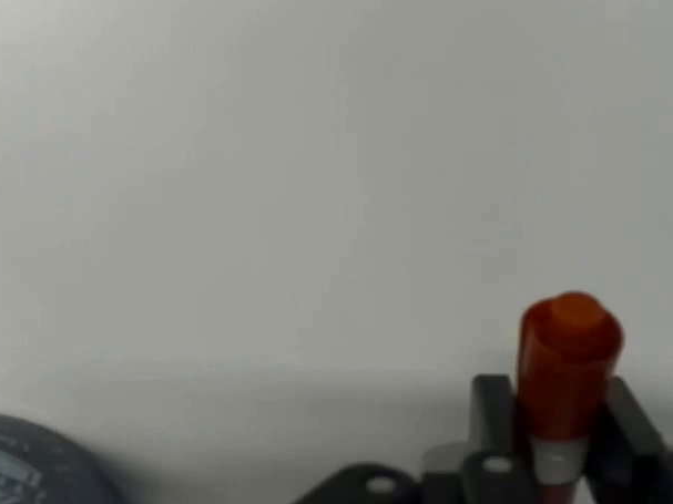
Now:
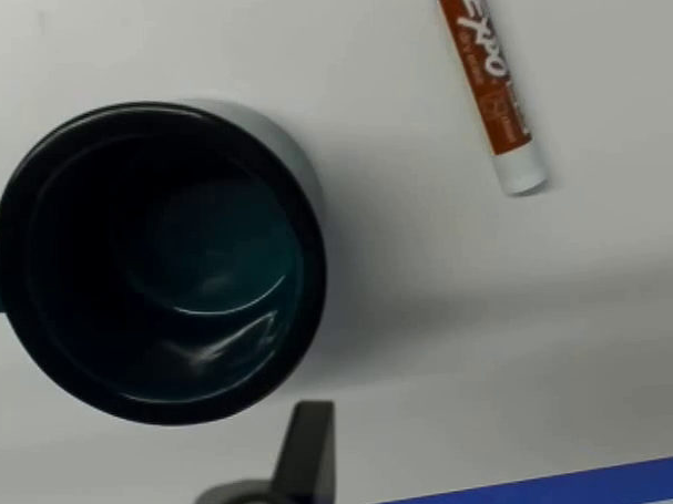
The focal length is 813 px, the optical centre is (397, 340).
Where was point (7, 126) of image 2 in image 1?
out of view
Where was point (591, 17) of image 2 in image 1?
hidden
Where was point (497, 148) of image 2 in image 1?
out of view
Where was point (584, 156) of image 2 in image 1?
out of view
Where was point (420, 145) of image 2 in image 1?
out of view
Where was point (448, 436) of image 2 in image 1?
out of view
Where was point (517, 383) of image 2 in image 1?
out of view
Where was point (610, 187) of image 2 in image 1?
out of view
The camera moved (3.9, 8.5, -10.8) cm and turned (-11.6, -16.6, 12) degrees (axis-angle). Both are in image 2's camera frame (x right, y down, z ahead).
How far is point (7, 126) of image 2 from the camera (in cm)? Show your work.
Match in image 1: out of view, so can't triangulate
Estimated depth ≈ 32.3 cm
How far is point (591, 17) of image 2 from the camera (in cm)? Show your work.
Match in image 1: hidden, so can't triangulate
Estimated depth ≈ 32.0 cm
